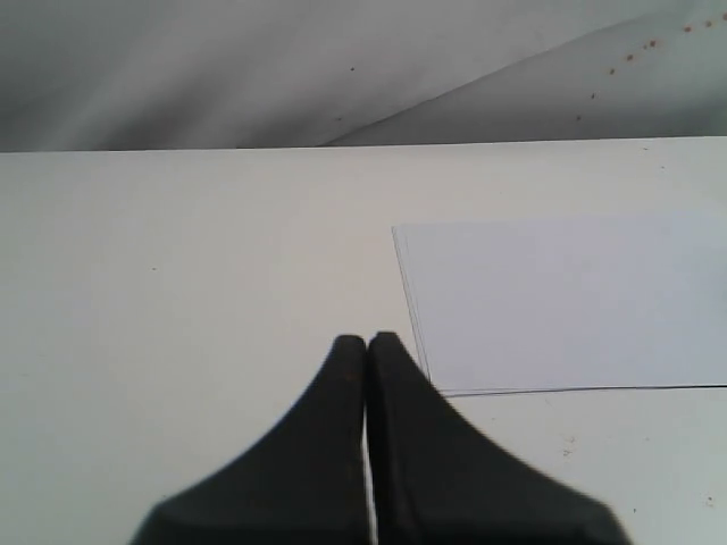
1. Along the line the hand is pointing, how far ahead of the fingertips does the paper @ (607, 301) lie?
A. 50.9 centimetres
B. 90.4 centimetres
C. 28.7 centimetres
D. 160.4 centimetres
C
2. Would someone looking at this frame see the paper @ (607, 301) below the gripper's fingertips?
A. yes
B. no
B
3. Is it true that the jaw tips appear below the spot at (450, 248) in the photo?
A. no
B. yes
B
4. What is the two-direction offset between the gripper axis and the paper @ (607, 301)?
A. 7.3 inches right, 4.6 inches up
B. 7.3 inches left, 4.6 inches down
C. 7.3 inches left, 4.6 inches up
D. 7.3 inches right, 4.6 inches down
D
